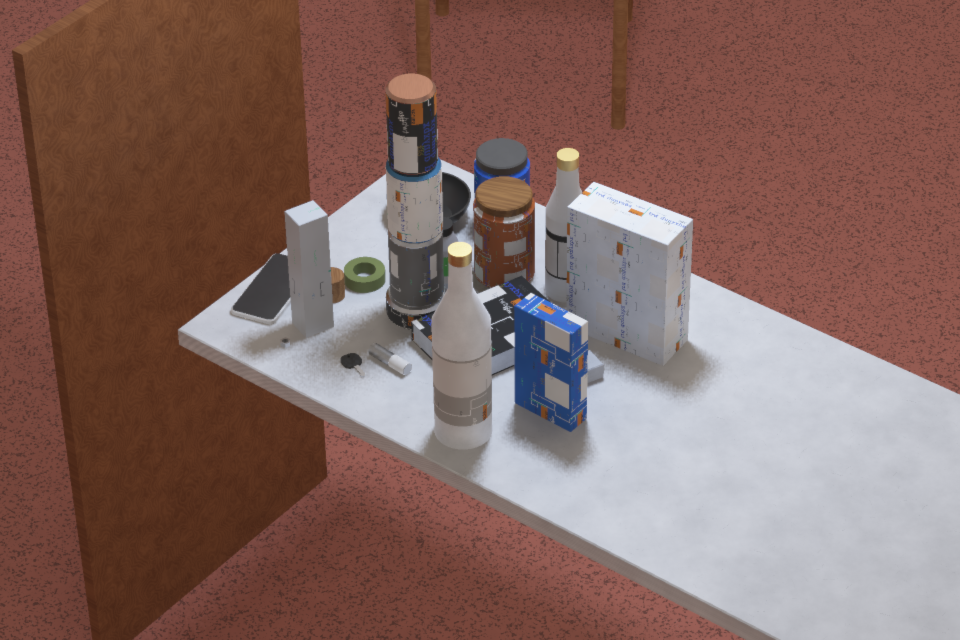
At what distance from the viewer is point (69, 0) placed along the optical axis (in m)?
6.076

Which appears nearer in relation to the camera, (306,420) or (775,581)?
(775,581)

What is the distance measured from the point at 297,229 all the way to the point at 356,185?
5.635 feet

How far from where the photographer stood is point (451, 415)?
12.305ft

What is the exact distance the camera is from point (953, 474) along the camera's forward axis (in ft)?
12.257

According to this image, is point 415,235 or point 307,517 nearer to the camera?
point 415,235

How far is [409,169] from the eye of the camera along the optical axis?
12.502ft

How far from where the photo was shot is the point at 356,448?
4977mm

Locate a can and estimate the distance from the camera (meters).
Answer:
(415, 204), 3.842 meters

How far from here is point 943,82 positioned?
580.6 centimetres

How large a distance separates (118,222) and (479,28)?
1.933 meters

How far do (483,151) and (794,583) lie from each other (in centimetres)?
83.0

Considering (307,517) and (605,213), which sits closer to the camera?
(605,213)

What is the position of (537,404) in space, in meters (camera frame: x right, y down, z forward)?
(0.076, 0.111, 3.822)

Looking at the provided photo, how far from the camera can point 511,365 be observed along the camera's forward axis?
3912 millimetres

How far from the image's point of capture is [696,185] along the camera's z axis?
5.549 m

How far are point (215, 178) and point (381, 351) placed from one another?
1.796 ft

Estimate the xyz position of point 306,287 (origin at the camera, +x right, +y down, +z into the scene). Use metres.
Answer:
(-0.234, -0.044, 3.911)
